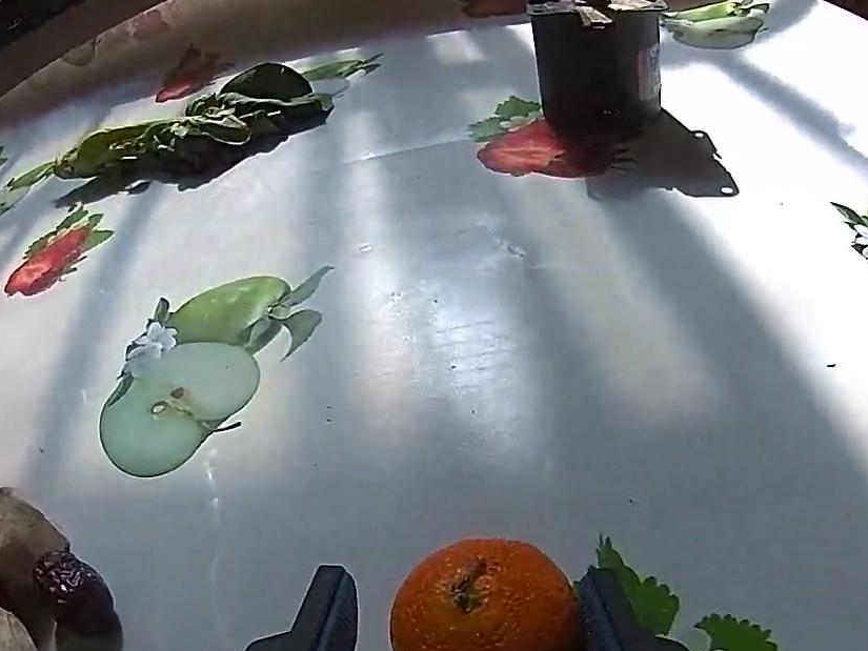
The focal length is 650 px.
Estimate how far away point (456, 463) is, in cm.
15.6
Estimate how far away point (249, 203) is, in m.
0.267
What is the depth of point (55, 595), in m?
0.130
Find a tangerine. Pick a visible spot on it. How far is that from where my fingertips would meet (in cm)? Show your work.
Where the fingertips would meet: at (465, 592), depth ≈ 12.9 cm
Tangerine: at (484, 621), depth ≈ 9.9 cm
Forward = object depth - fingertip depth = 9.9 - 12.9 = -3.0 cm
Right of the fingertips ≈ 0.3 cm
Down from the fingertips ≈ -0.4 cm
Total distance = √(forward² + right² + down²) = √((-3.0)² + 0.3² + (-0.4)²) = 3.0 cm
